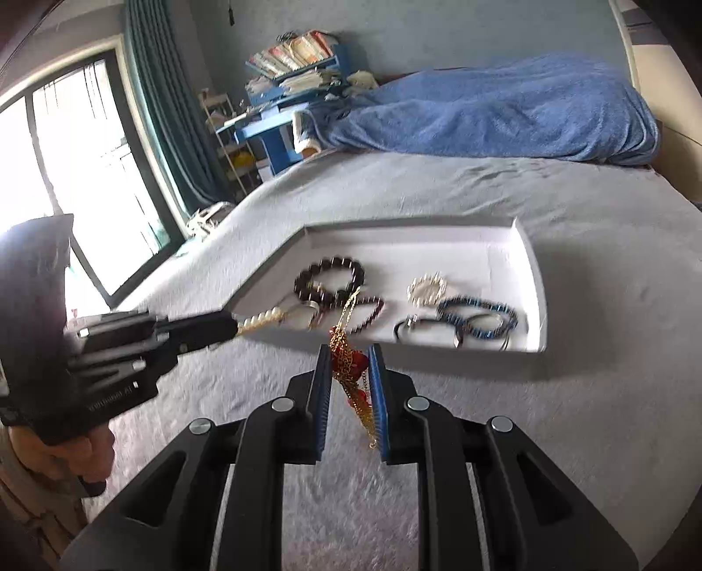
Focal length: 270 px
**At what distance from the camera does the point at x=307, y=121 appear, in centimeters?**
90.7 centimeters.

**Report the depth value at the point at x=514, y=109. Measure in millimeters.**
597 millimeters.

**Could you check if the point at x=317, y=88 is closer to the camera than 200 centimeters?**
Yes.

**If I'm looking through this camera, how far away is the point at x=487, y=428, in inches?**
2.5 inches.

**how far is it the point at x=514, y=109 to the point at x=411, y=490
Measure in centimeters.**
97.5 centimeters.

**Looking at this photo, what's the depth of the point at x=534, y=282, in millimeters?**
187 millimeters.

